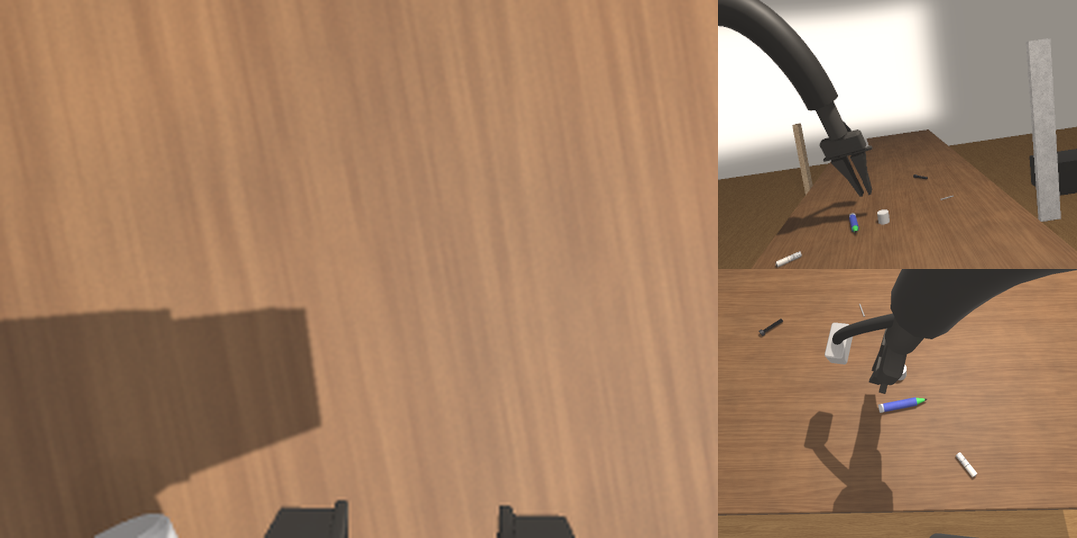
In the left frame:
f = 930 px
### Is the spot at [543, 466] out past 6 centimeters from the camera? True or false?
true

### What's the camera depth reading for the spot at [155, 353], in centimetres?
14.8

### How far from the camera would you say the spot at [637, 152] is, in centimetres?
15.1

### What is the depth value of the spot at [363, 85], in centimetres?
14.8

